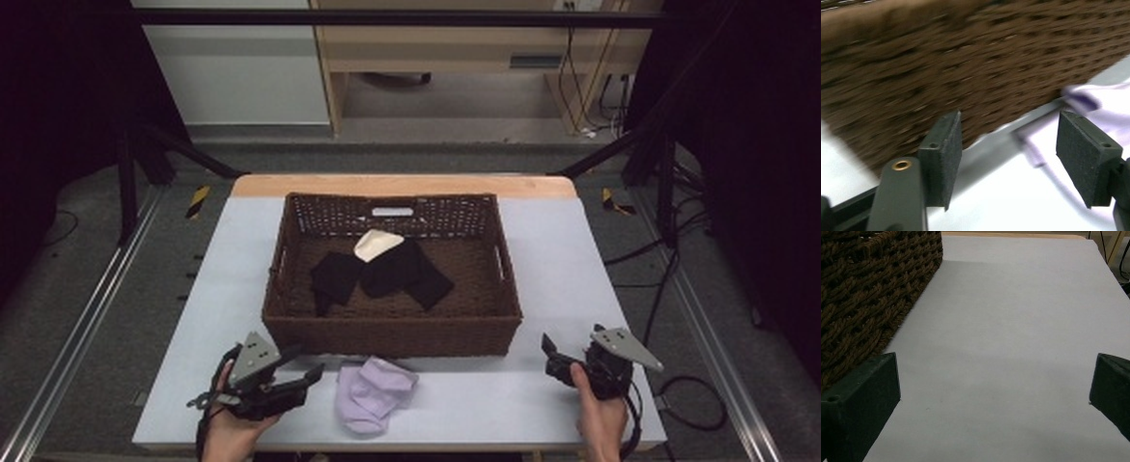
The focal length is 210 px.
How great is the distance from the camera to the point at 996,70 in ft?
0.407

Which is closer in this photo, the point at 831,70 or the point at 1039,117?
the point at 831,70

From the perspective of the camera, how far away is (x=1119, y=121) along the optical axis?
17.4 cm

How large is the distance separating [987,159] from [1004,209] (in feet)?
0.129

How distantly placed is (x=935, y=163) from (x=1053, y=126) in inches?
5.21

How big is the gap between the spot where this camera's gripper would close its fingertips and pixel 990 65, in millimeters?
37

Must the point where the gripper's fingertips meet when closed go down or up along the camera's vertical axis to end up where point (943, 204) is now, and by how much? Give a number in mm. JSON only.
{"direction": "down", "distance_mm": 24}

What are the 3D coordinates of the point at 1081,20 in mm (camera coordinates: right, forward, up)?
(73, 139, 65)

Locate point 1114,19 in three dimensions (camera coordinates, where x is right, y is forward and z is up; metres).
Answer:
(0.116, 0.166, 0.080)

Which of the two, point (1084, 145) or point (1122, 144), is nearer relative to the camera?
point (1084, 145)

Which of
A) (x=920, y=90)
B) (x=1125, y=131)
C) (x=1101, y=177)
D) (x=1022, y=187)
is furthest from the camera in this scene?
(x=1125, y=131)

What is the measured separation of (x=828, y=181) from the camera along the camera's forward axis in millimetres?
156

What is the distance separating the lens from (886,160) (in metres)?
0.123

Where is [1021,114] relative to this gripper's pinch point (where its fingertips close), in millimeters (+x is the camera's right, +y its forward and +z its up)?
(25, 74, 8)

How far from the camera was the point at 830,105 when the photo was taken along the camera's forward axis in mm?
82

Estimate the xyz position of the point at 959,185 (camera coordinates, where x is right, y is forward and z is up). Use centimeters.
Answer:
(-1.1, 15.4, -5.1)

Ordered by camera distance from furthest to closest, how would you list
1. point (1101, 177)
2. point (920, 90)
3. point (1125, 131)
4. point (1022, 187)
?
point (1125, 131)
point (1022, 187)
point (920, 90)
point (1101, 177)

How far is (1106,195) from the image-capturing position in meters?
0.071

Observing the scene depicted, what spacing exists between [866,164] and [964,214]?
0.229 feet

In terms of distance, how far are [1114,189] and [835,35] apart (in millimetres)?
103

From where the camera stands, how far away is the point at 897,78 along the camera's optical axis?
0.298 ft

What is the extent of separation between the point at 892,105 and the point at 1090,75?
20.1cm

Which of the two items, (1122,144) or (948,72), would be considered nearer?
(948,72)

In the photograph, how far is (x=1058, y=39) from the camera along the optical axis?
0.458ft

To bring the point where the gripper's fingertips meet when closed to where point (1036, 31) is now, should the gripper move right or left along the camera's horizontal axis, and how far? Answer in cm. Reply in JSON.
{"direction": "right", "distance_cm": 1.9}

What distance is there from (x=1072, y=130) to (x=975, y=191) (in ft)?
0.298

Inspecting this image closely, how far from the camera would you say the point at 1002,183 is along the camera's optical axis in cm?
15.4
